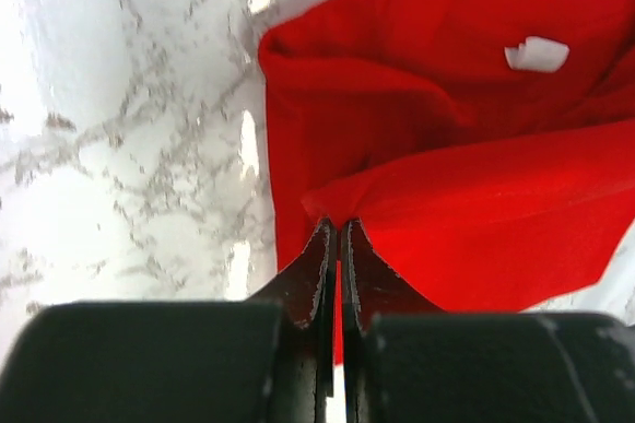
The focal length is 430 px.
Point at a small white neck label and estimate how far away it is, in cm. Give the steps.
Pixel: (536, 54)
Endpoints: (535, 69), (538, 37)
Span in pixels = sqrt((538 - 535)**2 + (69 - 37)**2) = 32 px
True span ~ 1.6 cm
Depth = focal length * true span / span in pixels = 430 * 1.6 / 32 = 21.5 cm
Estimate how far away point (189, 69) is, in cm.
15.8
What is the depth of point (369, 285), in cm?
8.5
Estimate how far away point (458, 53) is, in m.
0.198
